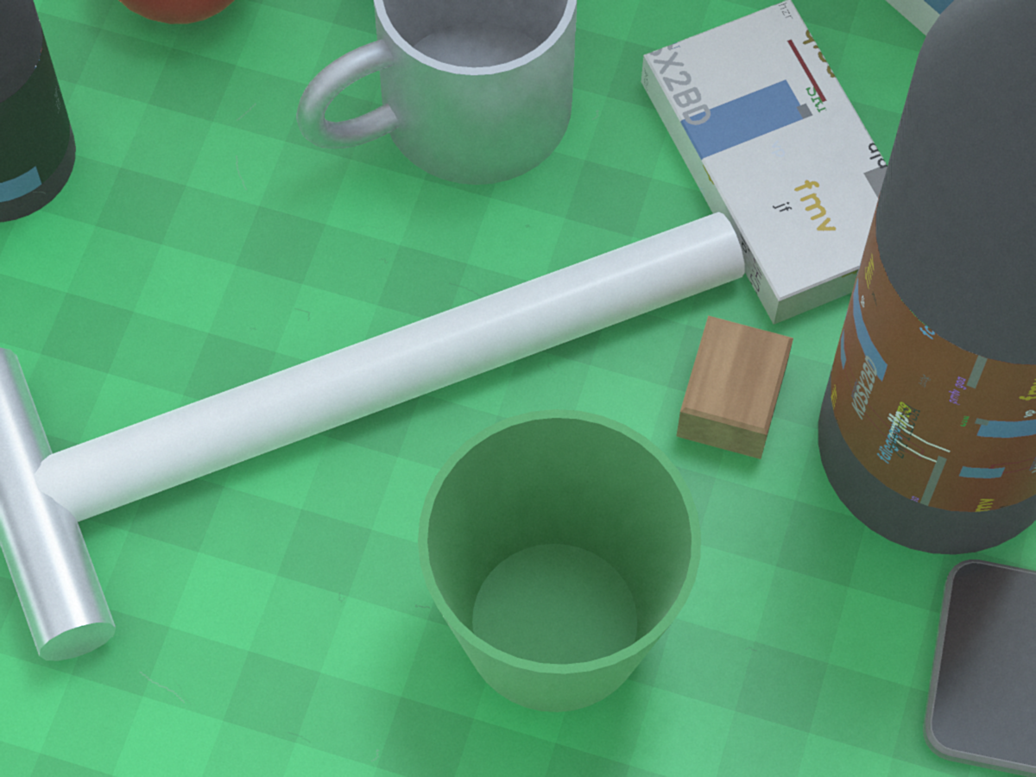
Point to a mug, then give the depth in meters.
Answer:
[453,101], 0.898 meters

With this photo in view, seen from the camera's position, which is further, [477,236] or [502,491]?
[477,236]

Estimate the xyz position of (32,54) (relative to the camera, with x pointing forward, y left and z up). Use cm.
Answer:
(87.4, 16.6, 11.4)

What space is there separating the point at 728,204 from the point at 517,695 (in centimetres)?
20.1

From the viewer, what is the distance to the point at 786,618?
880 millimetres

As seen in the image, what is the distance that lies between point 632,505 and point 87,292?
0.225 meters

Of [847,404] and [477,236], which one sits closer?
[847,404]

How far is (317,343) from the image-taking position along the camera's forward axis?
0.923 metres

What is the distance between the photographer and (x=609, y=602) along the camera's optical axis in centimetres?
87.8

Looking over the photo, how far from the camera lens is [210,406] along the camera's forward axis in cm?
88.5

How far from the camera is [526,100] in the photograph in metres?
0.905

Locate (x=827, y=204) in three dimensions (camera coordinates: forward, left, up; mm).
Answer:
(925, -112, 67)

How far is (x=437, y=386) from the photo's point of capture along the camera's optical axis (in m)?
0.902

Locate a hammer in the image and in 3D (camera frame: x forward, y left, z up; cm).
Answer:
(301, 411), at (88.6, 7.5, -0.8)

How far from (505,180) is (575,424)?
6.16 inches

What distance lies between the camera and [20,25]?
866mm

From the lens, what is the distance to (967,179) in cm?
68.2

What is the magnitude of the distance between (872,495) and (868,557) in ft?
0.093
